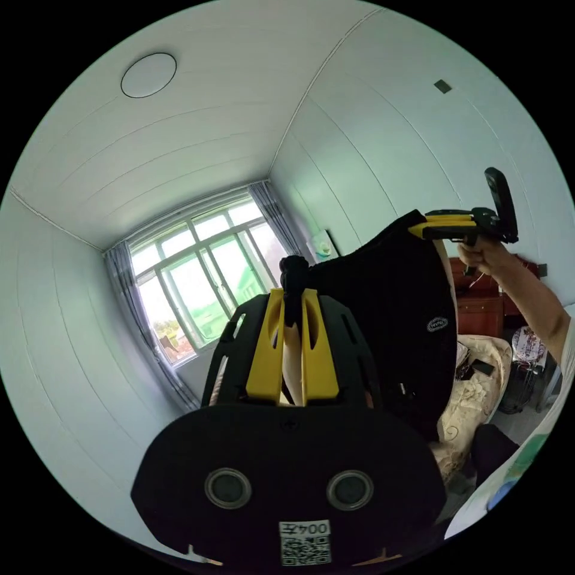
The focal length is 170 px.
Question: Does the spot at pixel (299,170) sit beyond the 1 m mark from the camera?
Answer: yep

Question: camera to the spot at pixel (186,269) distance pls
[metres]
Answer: Maybe 2.566 m.

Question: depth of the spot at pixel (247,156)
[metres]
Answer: About 2.158 m.

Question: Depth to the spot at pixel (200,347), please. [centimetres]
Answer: It's about 247.8 cm away.

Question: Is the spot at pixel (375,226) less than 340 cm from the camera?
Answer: yep

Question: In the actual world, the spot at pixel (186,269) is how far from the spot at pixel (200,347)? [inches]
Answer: Best guess: 52.8 in.

